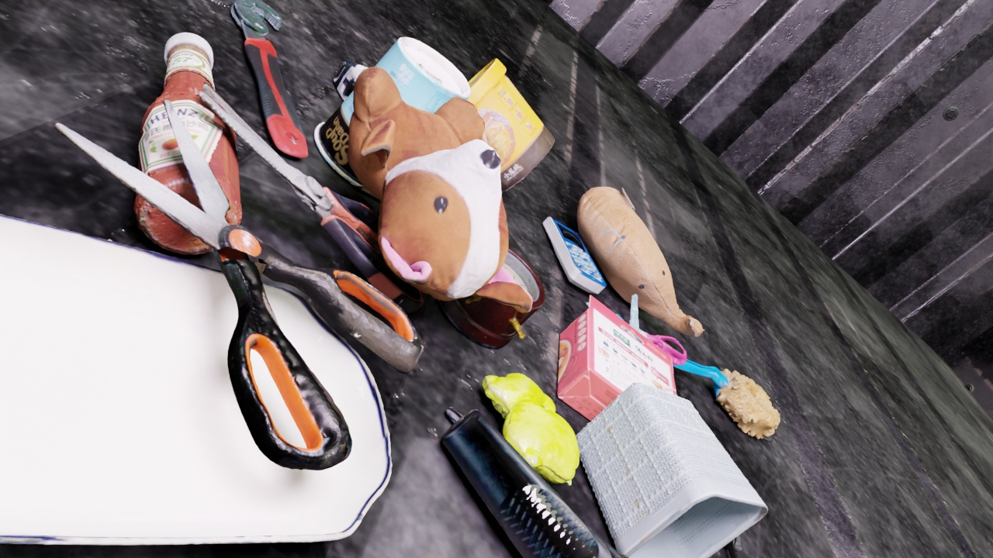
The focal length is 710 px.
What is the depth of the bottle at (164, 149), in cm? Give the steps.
Opposite edges: (188, 32), (188, 254)
Actual size across the view ≈ 14.9 cm
Apparent size = 254 - 32 = 222 px
Depth = focal length * actual size / apparent size = 710 * 14.9 / 222 = 47.7 cm
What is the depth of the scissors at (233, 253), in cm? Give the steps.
Opposite edges: (70, 129), (285, 467)
Actual size across the view ≈ 21.1 cm
Apparent size = sqrt((285 - 70)^2 + (467 - 129)^2) = 401 px
Depth = focal length * actual size / apparent size = 710 * 21.1 / 401 = 37.4 cm
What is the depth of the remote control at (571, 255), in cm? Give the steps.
Opposite edges: (550, 217), (594, 294)
Actual size across the view ≈ 10.5 cm
Apparent size = sqrt((594 - 550)^2 + (294 - 217)^2) = 89 px
Depth = focal length * actual size / apparent size = 710 * 10.5 / 89 = 83.8 cm
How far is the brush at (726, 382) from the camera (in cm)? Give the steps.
Opposite edges: (637, 308), (773, 435)
Actual size across the view ≈ 21.6 cm
Apparent size = sqrt((773 - 637)^2 + (435 - 308)^2) = 186 px
Depth = focal length * actual size / apparent size = 710 * 21.6 / 186 = 82.5 cm
